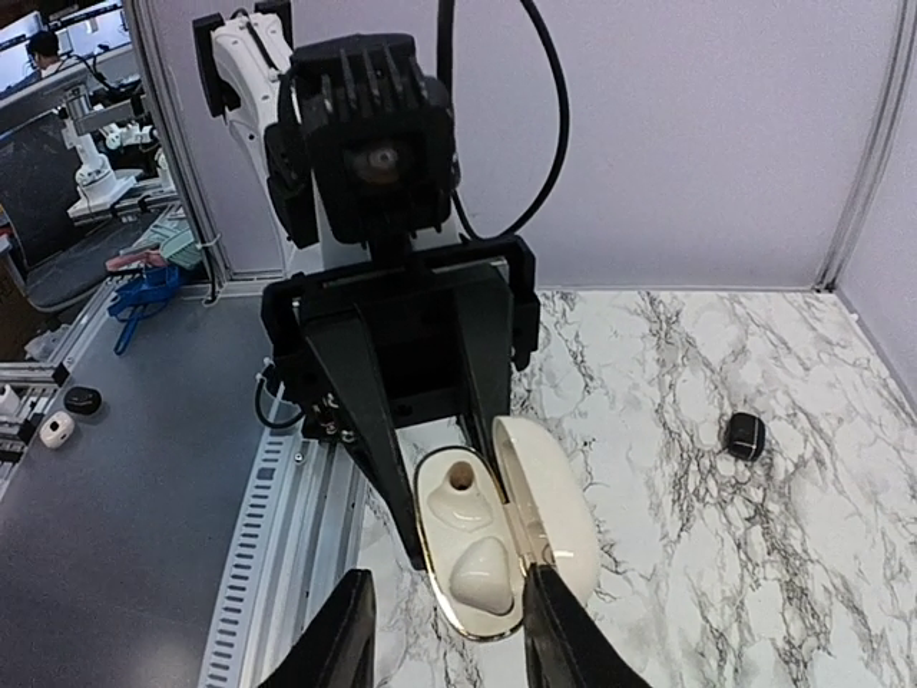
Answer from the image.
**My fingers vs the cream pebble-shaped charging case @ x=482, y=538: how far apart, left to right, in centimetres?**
The side offset from the fingertips to the cream pebble-shaped charging case @ x=482, y=538 works out to 0.8 cm right.

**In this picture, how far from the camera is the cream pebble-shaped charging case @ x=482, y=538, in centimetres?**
The depth of the cream pebble-shaped charging case @ x=482, y=538 is 11.6 cm.

